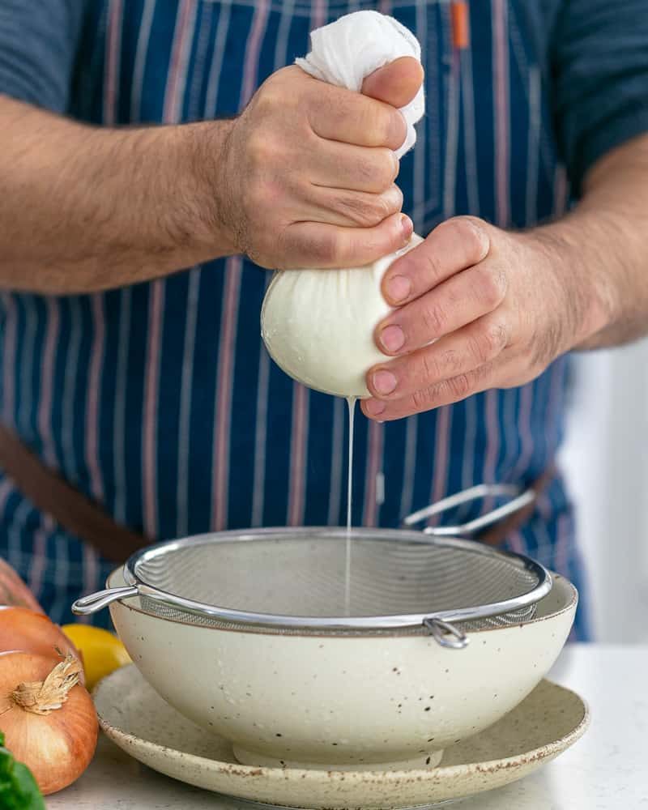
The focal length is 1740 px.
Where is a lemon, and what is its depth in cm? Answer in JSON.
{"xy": [97, 651], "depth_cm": 102.8}
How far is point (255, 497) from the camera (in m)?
1.314
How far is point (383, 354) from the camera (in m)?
0.926
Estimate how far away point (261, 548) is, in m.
1.027
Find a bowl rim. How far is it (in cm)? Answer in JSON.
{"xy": [351, 633], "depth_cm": 82.1}
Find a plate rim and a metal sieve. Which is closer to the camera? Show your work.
Plate rim: at (331, 773), depth ≈ 81.9 cm
Metal sieve: at (319, 581), depth ≈ 103.3 cm
Comparison: 81.9 < 103.3
Closer to the camera: plate rim
